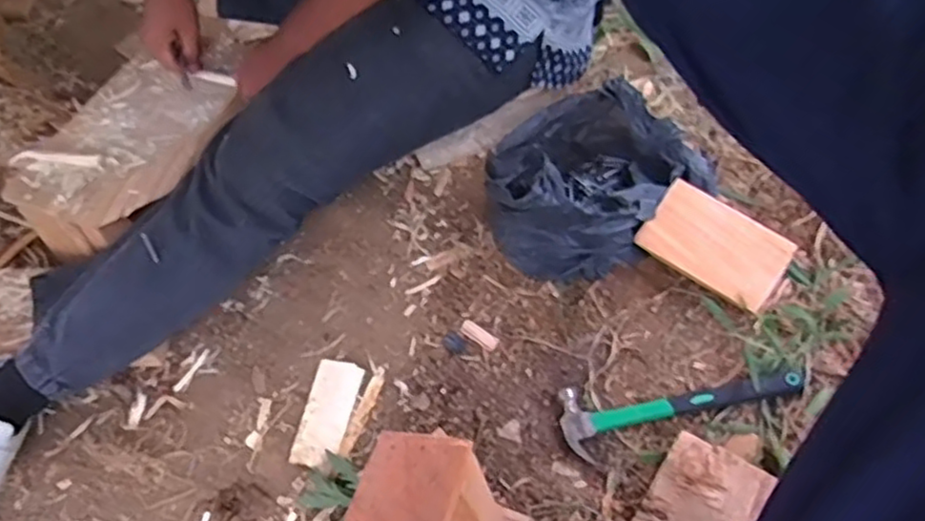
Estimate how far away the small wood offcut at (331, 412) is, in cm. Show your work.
Edges: (344, 361), (310, 467)
Real size ~ 13.4 cm
Size in pixels = sqrt((344 - 310)**2 + (467 - 361)**2) = 111 px
Focal length ~ 700 px
Depth = focal length * real size / size in pixels = 700 * 13.4 / 111 = 84.5 cm
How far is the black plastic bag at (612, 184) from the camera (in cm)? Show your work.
Edges: (510, 262), (671, 121)
Real size ~ 26.7 cm
Size in pixels = sqrt((671 - 510)**2 + (262 - 121)**2) = 214 px
Depth = focal length * real size / size in pixels = 700 * 26.7 / 214 = 87.3 cm
